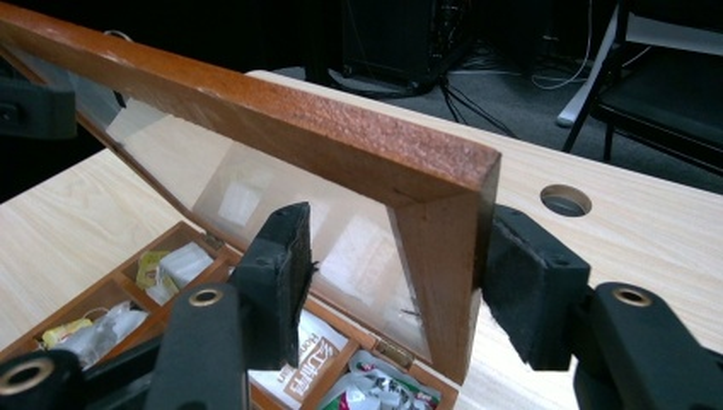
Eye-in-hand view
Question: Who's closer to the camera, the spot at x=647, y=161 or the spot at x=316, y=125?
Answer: The spot at x=316, y=125.

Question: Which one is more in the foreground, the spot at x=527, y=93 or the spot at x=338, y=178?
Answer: The spot at x=338, y=178.

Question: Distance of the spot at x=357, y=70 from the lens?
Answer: 178.8 centimeters.

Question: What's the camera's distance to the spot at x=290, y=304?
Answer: 7.9 centimeters.

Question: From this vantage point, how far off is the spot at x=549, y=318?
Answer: 7.2 centimeters.

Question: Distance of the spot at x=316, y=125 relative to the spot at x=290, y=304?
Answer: 3.8 centimeters.

